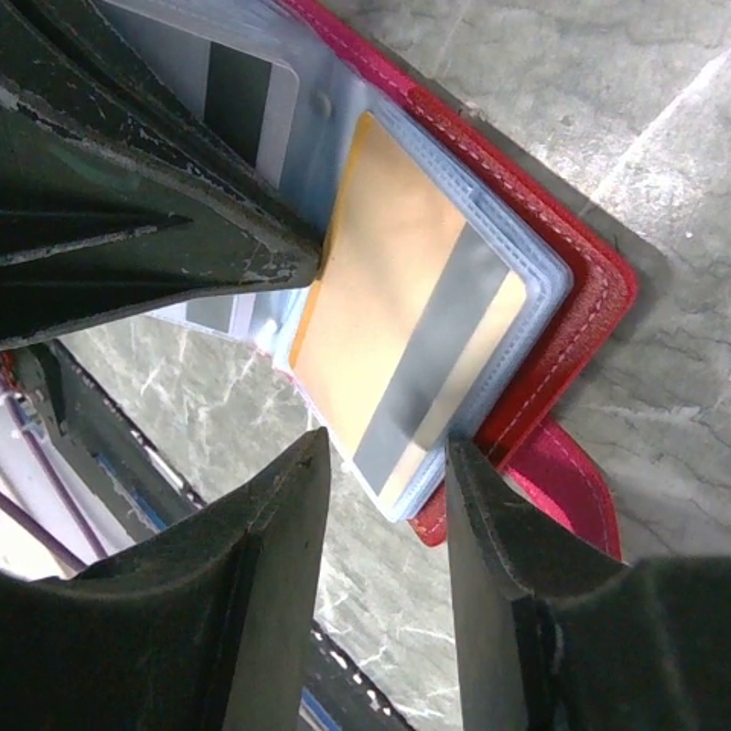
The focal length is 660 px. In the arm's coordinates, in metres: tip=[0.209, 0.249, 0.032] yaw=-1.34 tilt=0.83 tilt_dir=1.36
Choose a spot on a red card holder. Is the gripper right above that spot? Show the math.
Red card holder: pixel (600, 297)
Going straight down, the gripper lands at: (410, 429)
Gap right in the picture ≈ 0.038 m
Gap up in the picture ≈ 0.043 m
Picture right, in the arm's axes = (cos(yaw), sin(yaw)) = (cos(-1.34), sin(-1.34)) = (0.229, -0.973)
Picture up, in the arm's axes = (-sin(yaw), cos(yaw)) = (0.973, 0.229)
Move = gap right × picture right + gap up × picture up = 0.038 × (0.229, -0.973) + 0.043 × (0.973, 0.229) = (0.051, -0.027) m
Target = tip + move = (0.209, 0.249) + (0.051, -0.027) = (0.260, 0.222) m
Distance to move = √(0.051² + (-0.027)²) = 0.058 m
Lined up (within 0.02 m)? 0.058 ≥ 0.02, so no
